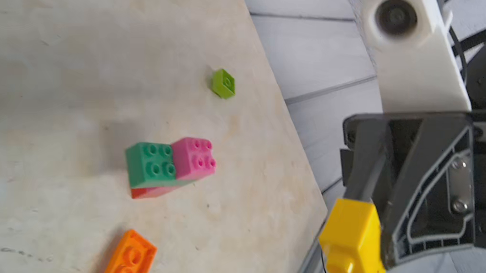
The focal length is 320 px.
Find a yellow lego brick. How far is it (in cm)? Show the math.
Pixel: (351, 234)
Edges: (325, 255), (380, 250)
Size in pixels = √((380 - 325)² + (255 - 250)²) = 55 px
Actual size ≈ 2.1 cm
Distance = focal length · actual size / size in pixels = 320 · 2.1 / 55 = 12.2 cm
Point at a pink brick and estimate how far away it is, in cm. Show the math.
Pixel: (192, 150)
Edges: (173, 161), (211, 155)
Size in pixels = √((211 - 173)² + (161 - 155)²) = 38 px
Actual size ≈ 3.4 cm
Distance = focal length · actual size / size in pixels = 320 · 3.4 / 38 = 28.6 cm
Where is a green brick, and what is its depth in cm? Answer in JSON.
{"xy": [150, 166], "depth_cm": 26.8}
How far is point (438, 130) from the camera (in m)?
0.16
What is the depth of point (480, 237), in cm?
17.1
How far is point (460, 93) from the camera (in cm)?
17.1
